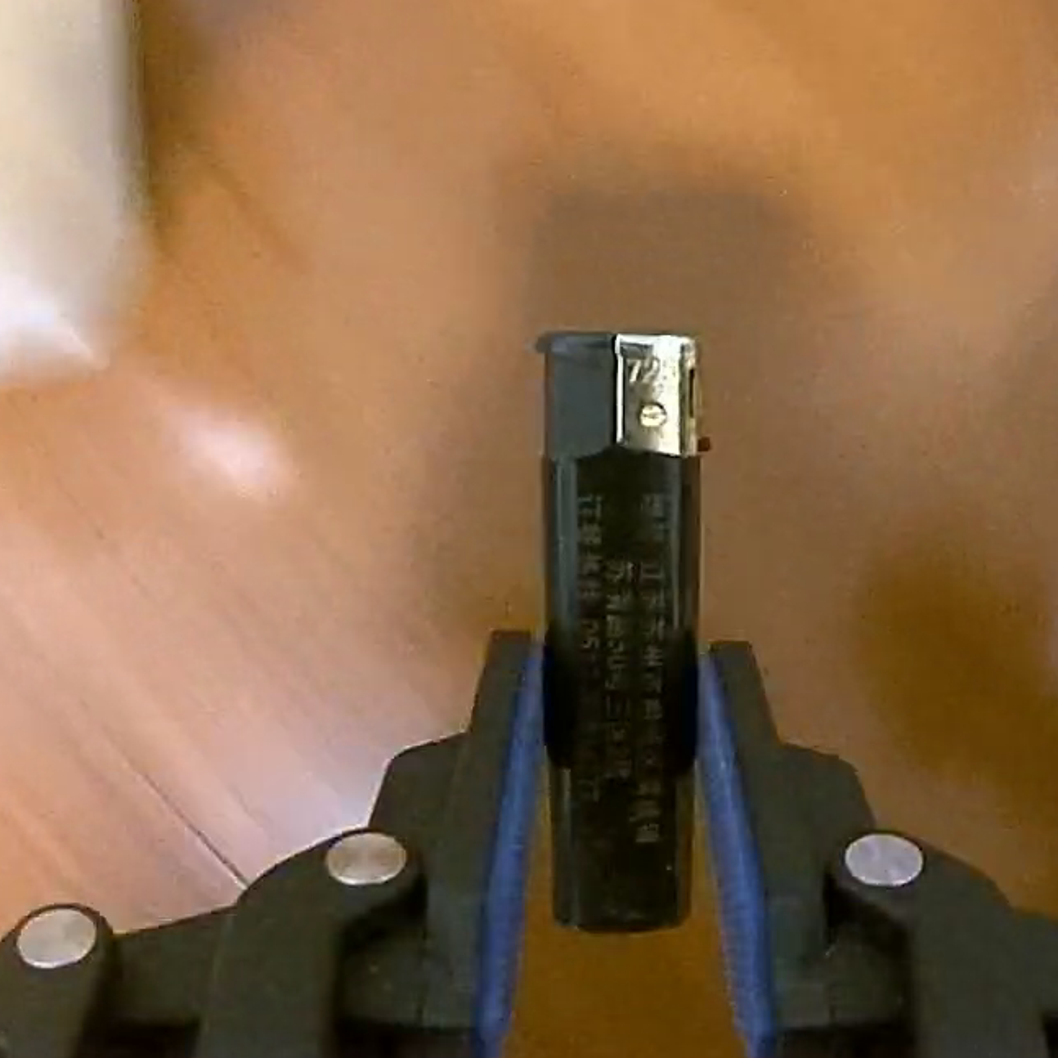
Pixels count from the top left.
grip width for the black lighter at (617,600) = 19 millimeters.
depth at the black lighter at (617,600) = 120 millimeters.
